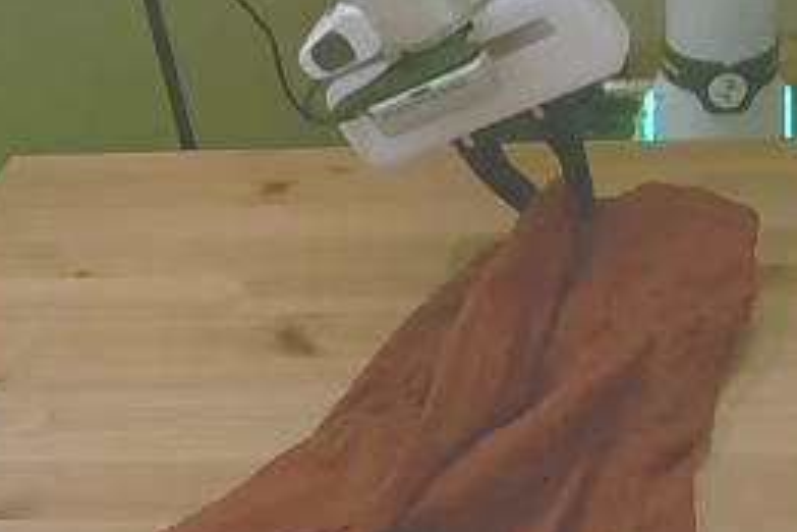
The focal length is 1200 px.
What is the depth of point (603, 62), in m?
0.73
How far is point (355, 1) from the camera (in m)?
0.71
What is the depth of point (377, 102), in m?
0.78
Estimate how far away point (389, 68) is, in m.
0.75
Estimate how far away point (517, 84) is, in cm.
74.8
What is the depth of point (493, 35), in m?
0.73
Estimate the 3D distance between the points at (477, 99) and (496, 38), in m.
0.05
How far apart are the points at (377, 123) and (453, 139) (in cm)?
5.1
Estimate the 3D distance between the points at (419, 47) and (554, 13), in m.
0.09
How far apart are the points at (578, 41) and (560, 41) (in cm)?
1.1
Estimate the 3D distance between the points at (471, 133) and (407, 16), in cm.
10.9
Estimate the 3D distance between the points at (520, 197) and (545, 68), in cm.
11.0
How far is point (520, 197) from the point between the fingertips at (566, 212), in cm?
3.6
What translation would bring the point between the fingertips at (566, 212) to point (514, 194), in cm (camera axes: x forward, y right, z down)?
-1.6, -3.5, -1.2
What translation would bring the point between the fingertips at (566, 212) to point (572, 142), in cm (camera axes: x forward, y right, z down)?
-3.5, 0.3, -4.6
